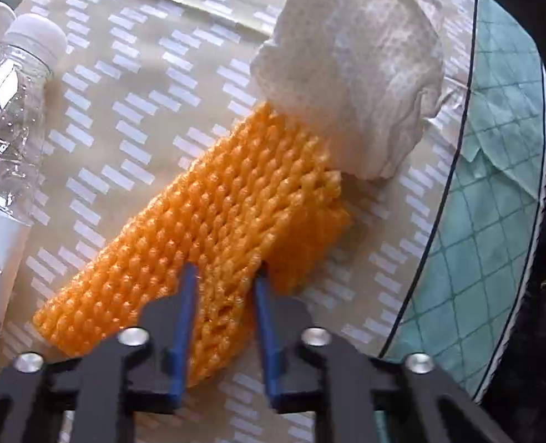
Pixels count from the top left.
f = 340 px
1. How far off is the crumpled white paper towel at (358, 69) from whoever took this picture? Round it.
Approx. 11 centimetres.
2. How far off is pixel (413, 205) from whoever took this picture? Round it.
Approx. 16 centimetres.
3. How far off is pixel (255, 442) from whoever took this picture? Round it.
Approx. 14 centimetres.
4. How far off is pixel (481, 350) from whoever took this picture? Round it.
Approx. 16 centimetres.
